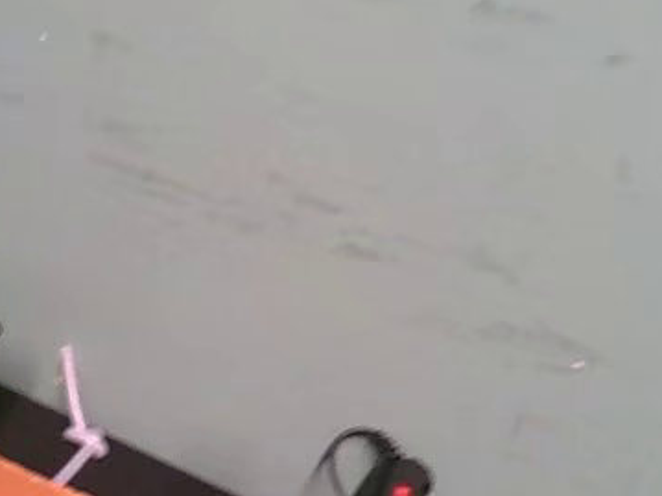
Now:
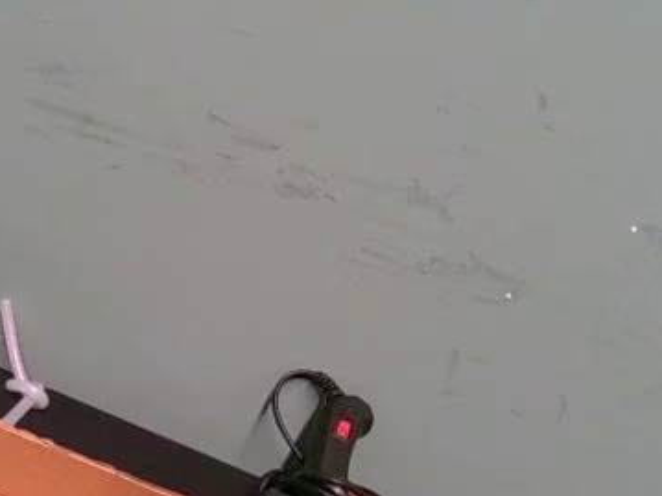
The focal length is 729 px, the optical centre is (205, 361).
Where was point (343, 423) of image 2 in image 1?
[402, 487]
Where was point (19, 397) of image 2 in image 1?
[78, 447]
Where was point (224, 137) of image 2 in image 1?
[285, 198]
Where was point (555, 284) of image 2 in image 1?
[628, 355]
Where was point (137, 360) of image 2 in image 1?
[194, 411]
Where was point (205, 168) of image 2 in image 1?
[266, 228]
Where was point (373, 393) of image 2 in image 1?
[432, 455]
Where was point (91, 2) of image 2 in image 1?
[155, 65]
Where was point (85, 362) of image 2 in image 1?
[143, 410]
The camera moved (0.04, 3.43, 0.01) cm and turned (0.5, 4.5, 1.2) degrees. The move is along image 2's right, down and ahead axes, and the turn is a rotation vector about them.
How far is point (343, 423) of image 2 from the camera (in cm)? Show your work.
Match in image 1: (402, 487)
Lens distortion: small
Without the rotation = (402, 487) rotated by (-0.5, -4.5, -1.2) degrees = (345, 488)
Shift in y = 488 - 423 = 65 px
Pixels from centre = 488 - 361 = 127 px
Depth = (focal length * move down - pixels from centre * move ahead) / shift = (729 * 3.43 - 127 * 0.01) / 65 = (2500.47 - 1.27) / 65 = 2499.2 / 65 = 38.4 cm
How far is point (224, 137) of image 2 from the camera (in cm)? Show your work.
Match in image 1: (285, 198)
Lens distortion: small
Without the rotation = (285, 198) rotated by (-0.5, -4.5, -1.2) degrees = (224, 204)
Shift in y = 204 - 137 = 67 px
Pixels from centre = 204 - 361 = -157 px
Depth = (focal length * move down - pixels from centre * move ahead) / shift = (729 * 3.43 - (-157) * 0.01) / 67 = (2500.47 - (-1.57)) / 67 = 2502.04 / 67 = 37.3 cm
